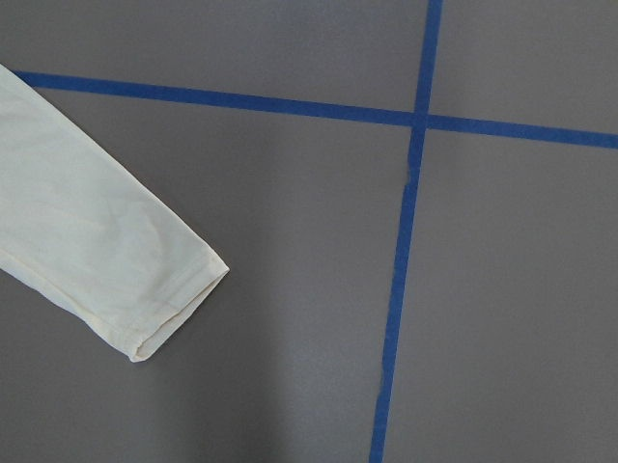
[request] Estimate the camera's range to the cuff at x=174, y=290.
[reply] Its depth is about 0.323 m.
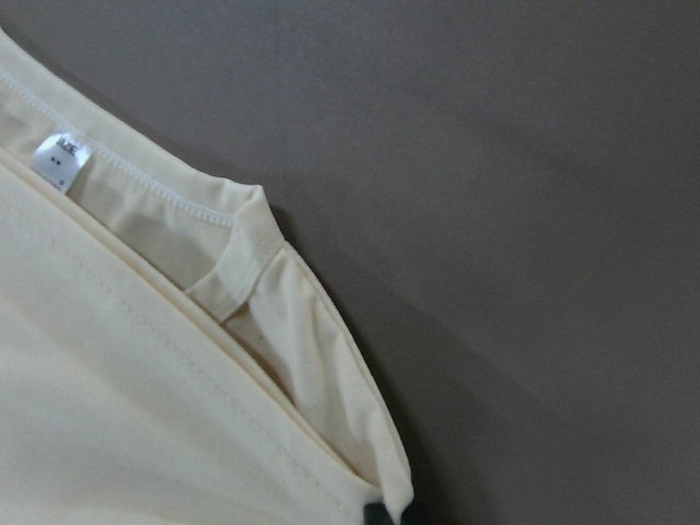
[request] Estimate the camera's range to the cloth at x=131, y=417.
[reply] Its depth is about 0.184 m.
